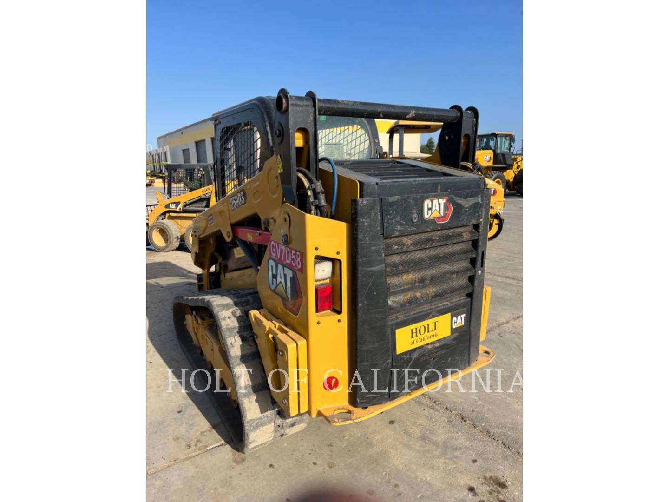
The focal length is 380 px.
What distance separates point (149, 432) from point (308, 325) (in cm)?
165

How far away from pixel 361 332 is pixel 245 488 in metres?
1.16

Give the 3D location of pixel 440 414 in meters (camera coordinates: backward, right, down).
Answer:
(-2.92, 0.81, 1.25)

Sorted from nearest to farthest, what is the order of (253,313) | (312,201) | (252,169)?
(312,201), (253,313), (252,169)

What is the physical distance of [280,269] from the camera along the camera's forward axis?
88.0 inches

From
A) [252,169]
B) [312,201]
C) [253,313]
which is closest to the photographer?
[312,201]

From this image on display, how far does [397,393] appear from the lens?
229 cm

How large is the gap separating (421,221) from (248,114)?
1507mm

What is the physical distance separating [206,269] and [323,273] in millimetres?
2506

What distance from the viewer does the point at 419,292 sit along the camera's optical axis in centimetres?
229

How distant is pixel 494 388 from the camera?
3262 millimetres

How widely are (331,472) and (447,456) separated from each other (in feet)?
2.53

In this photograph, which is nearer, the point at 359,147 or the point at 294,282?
the point at 294,282

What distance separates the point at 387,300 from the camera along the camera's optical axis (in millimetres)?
2145

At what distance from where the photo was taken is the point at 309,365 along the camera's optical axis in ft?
6.77

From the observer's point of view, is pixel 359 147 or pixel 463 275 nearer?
pixel 463 275

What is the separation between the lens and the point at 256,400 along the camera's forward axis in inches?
96.7

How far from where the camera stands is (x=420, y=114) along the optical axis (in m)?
2.50

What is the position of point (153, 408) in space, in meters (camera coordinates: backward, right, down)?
(-3.01, -1.43, 1.24)

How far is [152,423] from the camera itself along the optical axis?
9.30 feet

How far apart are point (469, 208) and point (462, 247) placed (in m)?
0.24

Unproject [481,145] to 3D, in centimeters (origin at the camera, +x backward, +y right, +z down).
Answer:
(-2061, 791, -569)

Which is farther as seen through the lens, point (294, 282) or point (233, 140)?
point (233, 140)
